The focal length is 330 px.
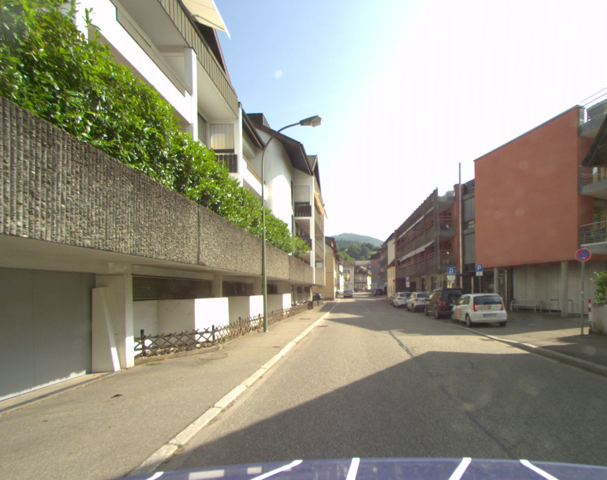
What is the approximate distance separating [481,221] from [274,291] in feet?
48.0

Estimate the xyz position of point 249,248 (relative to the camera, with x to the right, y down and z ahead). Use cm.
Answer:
(-163, 32, 1118)

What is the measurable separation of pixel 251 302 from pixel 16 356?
310 inches

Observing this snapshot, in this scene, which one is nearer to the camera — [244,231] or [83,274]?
[83,274]

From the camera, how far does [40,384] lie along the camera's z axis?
20.6 ft

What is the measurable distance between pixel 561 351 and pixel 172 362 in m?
9.73

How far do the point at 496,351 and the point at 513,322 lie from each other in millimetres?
7748

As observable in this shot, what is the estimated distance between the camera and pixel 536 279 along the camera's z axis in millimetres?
19075

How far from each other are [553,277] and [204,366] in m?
20.5

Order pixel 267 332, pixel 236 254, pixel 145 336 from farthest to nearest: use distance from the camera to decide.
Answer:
pixel 267 332 → pixel 236 254 → pixel 145 336

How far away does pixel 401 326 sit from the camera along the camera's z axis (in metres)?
14.2

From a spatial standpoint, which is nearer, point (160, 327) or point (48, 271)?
point (48, 271)

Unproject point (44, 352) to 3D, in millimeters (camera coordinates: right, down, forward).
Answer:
(-4509, 2043, 6405)

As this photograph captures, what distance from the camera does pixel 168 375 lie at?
696cm

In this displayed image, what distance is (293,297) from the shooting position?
25.7 metres

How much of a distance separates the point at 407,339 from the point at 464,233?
758 inches

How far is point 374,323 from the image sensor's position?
52.2 feet

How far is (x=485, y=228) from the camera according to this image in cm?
2072

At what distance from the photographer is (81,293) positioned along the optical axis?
744 centimetres

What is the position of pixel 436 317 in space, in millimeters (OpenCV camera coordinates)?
(7871, 4470, 17834)

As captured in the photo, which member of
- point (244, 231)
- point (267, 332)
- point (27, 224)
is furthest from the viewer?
point (267, 332)

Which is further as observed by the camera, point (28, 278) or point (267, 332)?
point (267, 332)

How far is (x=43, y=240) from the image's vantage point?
4169 millimetres
